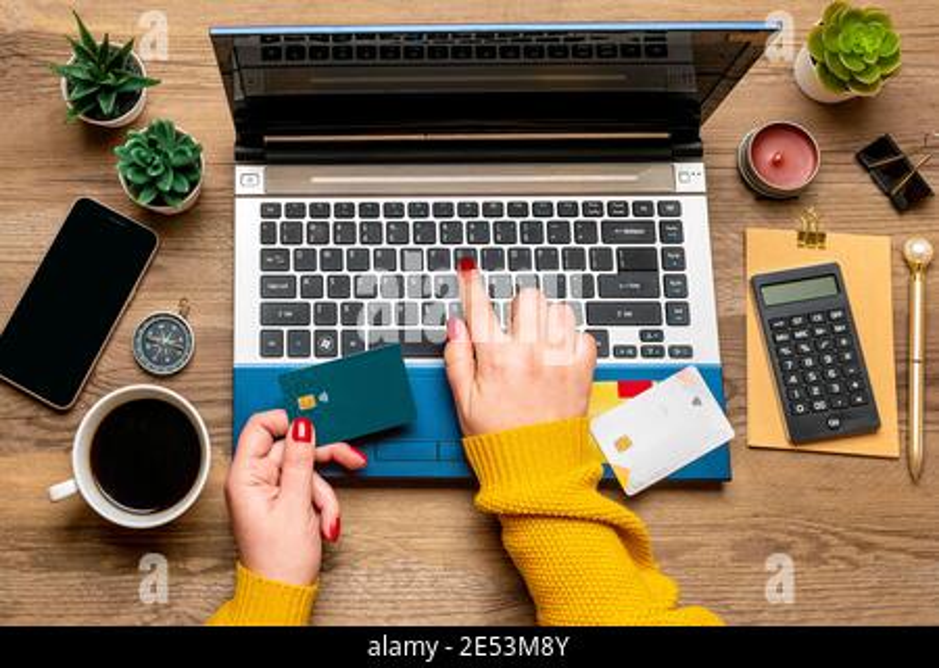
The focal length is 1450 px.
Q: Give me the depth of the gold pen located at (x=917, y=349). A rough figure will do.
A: 39 inches
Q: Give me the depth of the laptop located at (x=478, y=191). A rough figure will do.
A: 40 inches
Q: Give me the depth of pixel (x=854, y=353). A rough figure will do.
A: 39 inches
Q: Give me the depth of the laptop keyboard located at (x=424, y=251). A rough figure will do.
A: 39 inches
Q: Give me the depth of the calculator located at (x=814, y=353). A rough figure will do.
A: 39 inches
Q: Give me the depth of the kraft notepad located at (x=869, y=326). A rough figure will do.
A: 40 inches
